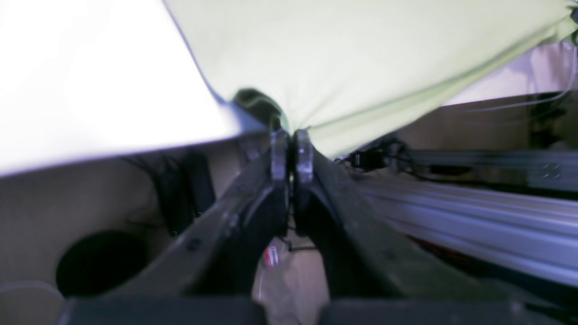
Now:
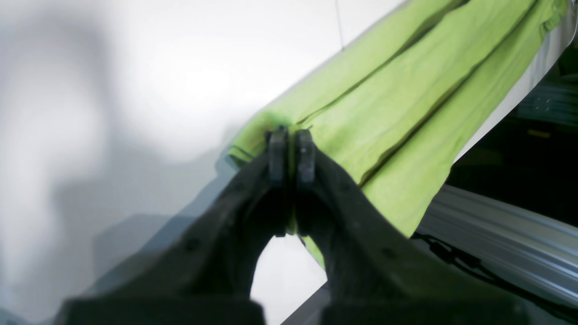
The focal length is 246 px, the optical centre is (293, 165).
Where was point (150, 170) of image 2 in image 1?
out of view
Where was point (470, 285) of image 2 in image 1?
on the gripper
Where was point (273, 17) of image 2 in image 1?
out of view
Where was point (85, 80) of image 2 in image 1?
out of view
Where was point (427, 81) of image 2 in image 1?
out of view
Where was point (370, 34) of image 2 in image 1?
out of view
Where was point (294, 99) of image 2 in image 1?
out of view
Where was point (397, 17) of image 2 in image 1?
out of view
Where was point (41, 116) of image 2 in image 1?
out of view
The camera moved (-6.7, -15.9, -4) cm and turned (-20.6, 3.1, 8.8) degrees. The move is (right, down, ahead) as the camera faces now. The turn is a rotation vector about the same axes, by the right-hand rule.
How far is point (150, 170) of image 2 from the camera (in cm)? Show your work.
Match in image 1: out of view, so can't triangulate
Estimated depth: about 10.6 cm
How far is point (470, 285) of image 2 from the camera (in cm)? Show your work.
Match in image 1: it moves with the camera, so can't triangulate
Estimated depth: about 5.1 cm
